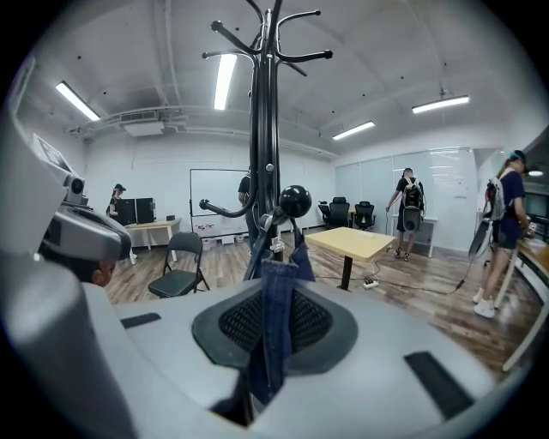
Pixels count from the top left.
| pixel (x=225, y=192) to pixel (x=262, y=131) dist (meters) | 2.58 |
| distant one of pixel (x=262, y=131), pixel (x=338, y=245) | pixel (x=338, y=245) |
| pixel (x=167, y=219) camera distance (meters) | 2.23 |
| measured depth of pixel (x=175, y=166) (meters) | 2.60 |
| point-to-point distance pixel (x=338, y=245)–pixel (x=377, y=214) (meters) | 3.38 |
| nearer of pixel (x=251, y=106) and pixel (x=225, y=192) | pixel (x=251, y=106) |
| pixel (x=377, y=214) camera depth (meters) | 3.19 |
